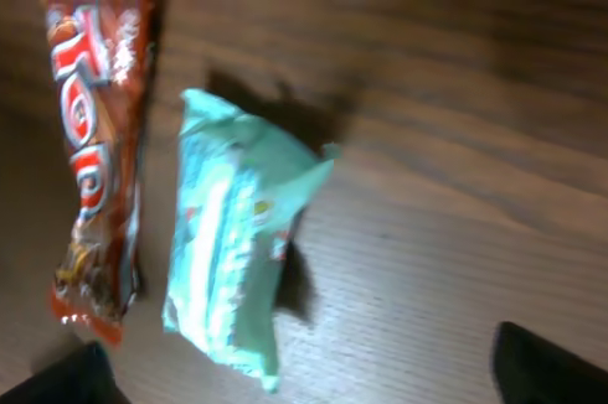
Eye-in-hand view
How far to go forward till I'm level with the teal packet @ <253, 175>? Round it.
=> Approximately 7cm
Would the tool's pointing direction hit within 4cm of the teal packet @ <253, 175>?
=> Yes
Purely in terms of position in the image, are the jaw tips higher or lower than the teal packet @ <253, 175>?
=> Lower
